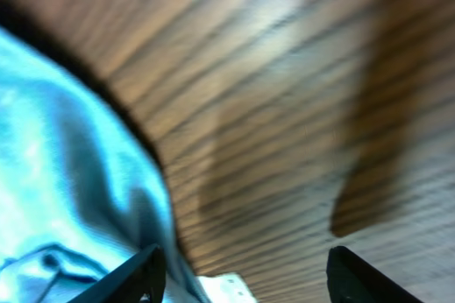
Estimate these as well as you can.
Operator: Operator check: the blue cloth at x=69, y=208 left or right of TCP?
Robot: left
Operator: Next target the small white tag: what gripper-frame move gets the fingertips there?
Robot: left: 0.6 cm, down: 5.0 cm, forward: 2.4 cm
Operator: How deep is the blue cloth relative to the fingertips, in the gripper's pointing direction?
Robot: approx. 0.5 cm
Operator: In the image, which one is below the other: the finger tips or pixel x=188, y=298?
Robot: pixel x=188, y=298
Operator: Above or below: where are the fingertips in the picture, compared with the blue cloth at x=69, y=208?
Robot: below
